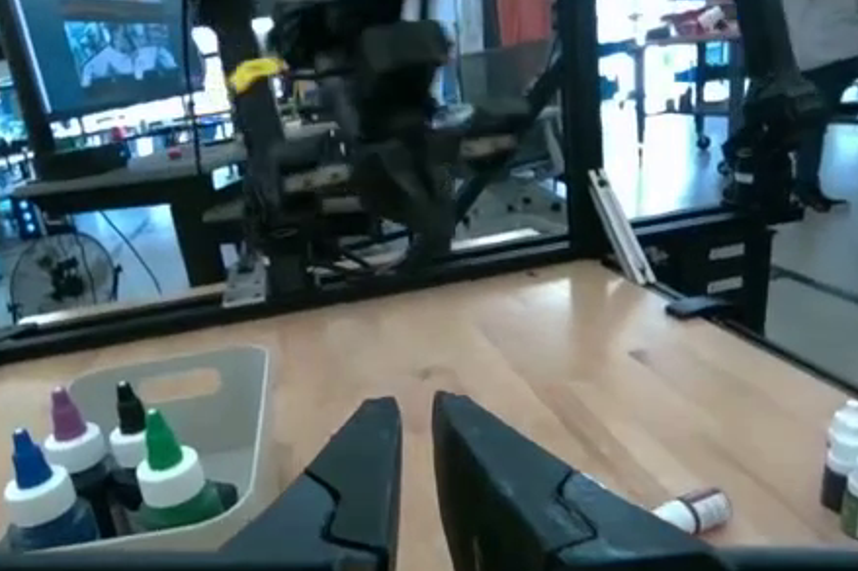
The white cap near (43, 501) gets reached by a sideways scan starting at the image centre if the scan goes which way, right or left?
left
Does the left side of the frame lie nearer to the white cap near (43, 501) than the right side does?
yes
